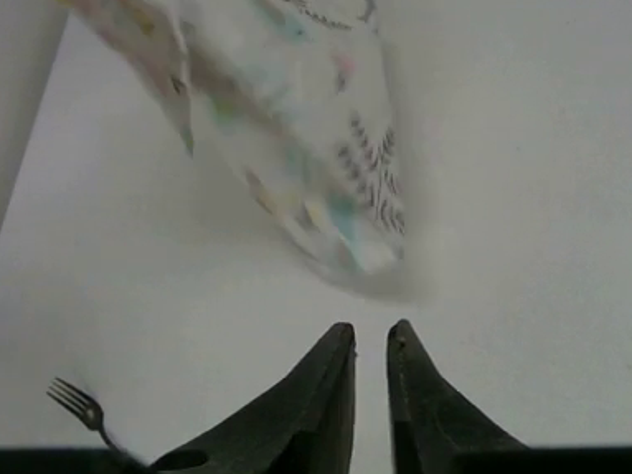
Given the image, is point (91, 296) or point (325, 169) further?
point (91, 296)

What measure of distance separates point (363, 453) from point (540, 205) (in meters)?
0.208

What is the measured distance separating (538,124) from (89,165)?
0.468 meters

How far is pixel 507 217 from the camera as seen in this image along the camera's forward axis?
427 millimetres

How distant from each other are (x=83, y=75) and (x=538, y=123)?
52.2 cm

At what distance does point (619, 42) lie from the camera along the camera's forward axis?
1.351 feet

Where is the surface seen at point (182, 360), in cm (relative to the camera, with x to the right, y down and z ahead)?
(-11.2, 10.5, 56.5)

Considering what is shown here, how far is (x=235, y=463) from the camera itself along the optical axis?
0.073m

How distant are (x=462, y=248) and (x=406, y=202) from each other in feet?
0.193

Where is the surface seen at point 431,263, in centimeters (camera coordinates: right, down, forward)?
(8.1, 1.8, 45.0)

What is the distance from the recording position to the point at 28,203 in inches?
29.41

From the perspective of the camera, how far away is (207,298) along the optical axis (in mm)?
565

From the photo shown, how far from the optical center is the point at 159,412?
1.865 ft

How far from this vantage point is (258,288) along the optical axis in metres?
0.535

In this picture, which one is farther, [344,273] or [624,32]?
[344,273]

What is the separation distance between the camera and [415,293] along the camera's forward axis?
453 millimetres

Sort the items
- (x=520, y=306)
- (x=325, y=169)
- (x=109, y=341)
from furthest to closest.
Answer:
1. (x=109, y=341)
2. (x=325, y=169)
3. (x=520, y=306)

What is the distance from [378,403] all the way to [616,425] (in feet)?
0.525

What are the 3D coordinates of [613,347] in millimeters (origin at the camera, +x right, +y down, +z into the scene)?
(177, 66, 370)

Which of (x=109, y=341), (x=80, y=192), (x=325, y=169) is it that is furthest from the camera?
(x=80, y=192)

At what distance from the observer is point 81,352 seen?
25.21 inches

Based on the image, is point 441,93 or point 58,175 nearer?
point 441,93

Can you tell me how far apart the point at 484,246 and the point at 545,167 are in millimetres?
66
